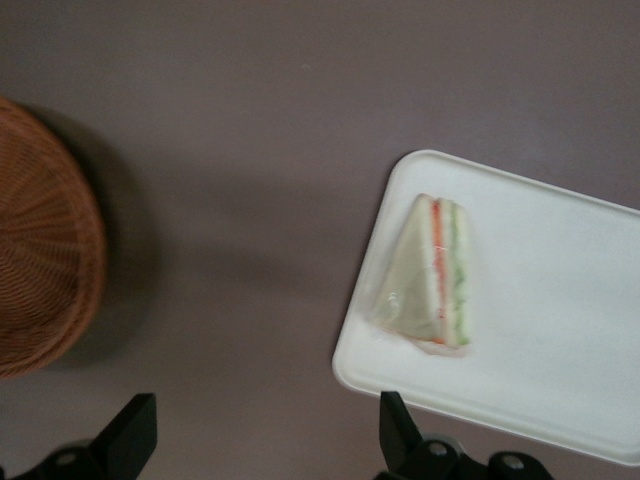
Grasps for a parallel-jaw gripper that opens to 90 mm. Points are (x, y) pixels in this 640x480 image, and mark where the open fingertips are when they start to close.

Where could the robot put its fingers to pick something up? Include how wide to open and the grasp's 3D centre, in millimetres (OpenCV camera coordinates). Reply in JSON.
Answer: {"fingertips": [[404, 303], [476, 311]], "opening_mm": 76, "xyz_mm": [122, 64, 402]}

